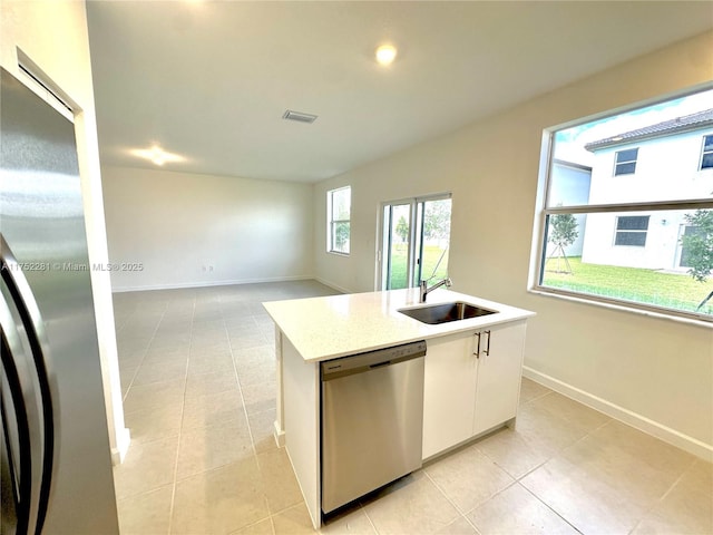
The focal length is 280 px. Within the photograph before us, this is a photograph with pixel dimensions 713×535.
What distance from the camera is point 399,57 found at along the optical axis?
202cm

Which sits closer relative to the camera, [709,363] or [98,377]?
[98,377]

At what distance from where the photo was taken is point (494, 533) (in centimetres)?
134

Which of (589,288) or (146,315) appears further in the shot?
(146,315)

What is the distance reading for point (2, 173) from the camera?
1.95 feet

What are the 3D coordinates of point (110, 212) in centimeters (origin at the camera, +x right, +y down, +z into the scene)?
(-504, -113, 579)

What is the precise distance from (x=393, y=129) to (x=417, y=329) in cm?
278

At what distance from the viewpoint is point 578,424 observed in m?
2.12

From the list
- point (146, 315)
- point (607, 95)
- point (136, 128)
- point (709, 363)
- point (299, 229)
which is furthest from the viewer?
point (299, 229)

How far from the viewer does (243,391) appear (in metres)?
2.48

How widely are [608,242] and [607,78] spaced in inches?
48.8

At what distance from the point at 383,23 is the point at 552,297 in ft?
8.27

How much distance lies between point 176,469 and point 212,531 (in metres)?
0.51

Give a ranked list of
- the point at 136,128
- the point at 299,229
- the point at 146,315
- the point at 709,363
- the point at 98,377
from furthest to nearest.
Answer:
the point at 299,229, the point at 146,315, the point at 136,128, the point at 709,363, the point at 98,377

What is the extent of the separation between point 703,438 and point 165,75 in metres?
4.64

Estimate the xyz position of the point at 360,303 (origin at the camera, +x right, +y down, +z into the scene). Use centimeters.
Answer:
(3, 27, 207)

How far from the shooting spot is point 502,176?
114 inches

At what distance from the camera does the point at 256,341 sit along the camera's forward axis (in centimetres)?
353

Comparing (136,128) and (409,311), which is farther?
(136,128)

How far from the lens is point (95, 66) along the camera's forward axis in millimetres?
2145

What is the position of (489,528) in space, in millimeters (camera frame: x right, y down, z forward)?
(643, 1261, 1362)

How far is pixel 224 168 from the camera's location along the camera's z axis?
5.78 metres

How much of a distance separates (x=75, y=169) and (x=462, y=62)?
2.36m
